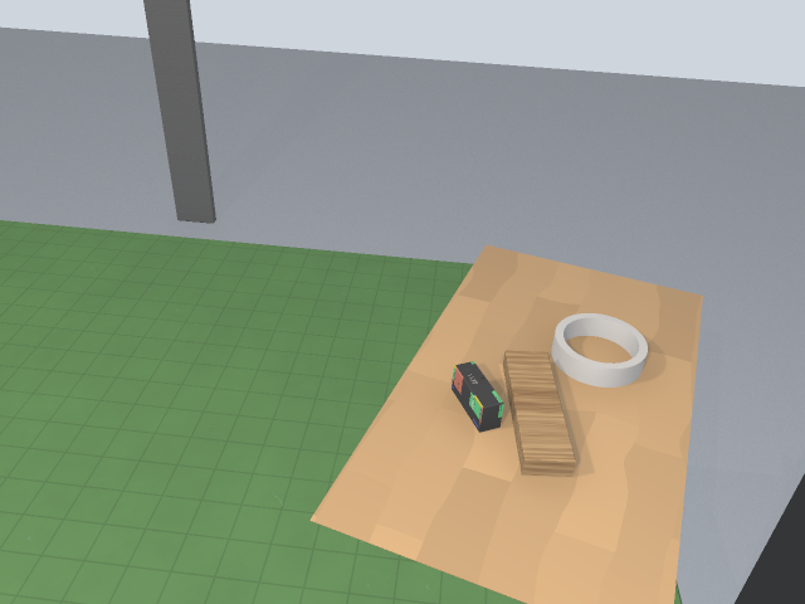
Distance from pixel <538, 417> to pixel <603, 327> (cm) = 17.5
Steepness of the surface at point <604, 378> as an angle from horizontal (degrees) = 90
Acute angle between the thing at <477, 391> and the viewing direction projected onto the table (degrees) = 23
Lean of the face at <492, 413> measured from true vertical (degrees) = 1
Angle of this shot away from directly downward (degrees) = 55
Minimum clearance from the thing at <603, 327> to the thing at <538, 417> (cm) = 1.4
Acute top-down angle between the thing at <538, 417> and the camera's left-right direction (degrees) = 90
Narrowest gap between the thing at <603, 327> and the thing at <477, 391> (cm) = 9.7
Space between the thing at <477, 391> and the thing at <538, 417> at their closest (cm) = 1.2
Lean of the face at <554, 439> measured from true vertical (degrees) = 90
